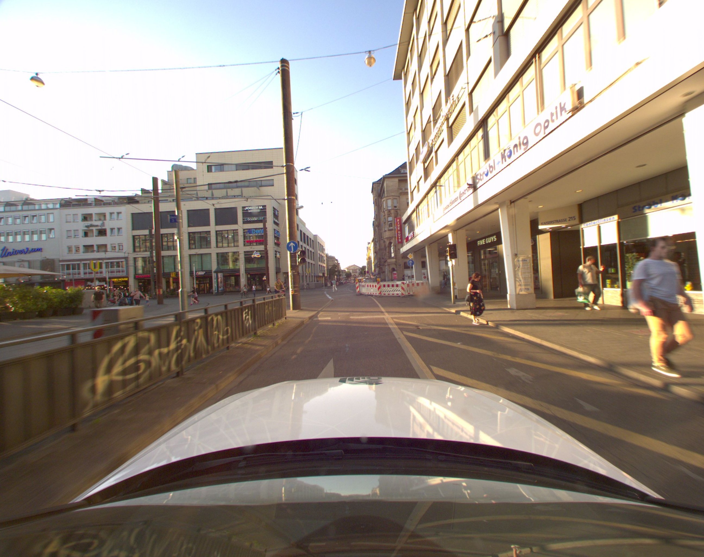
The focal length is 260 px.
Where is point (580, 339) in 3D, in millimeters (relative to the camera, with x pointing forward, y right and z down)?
(5492, 4659, 1279)

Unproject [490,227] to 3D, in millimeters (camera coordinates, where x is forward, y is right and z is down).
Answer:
(15837, 8025, -2932)

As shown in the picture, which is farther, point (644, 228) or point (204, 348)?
point (644, 228)

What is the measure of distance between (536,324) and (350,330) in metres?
5.16

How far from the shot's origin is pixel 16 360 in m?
2.08

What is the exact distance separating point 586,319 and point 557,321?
2.67ft

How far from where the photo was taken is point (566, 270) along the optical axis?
12731 millimetres

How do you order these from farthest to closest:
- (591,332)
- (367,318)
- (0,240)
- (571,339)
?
1. (0,240)
2. (367,318)
3. (591,332)
4. (571,339)

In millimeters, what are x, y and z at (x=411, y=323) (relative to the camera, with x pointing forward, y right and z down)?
(8682, 1782, 1502)

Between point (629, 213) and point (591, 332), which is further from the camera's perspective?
point (629, 213)

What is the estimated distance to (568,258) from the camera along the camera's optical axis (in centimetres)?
1273

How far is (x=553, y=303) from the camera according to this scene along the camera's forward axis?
1086cm

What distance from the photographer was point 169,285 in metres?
50.8

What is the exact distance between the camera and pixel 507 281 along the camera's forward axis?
10.3m

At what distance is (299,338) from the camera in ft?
22.7

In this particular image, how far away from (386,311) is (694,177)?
9.24m

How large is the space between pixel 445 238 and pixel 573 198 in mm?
9197

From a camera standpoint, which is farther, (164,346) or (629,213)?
(629,213)

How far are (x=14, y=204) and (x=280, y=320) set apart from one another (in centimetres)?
8428

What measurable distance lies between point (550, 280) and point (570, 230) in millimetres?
2520

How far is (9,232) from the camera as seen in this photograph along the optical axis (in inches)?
2082

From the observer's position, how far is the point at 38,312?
14976mm

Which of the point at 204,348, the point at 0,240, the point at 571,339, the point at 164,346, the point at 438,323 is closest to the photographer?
the point at 164,346
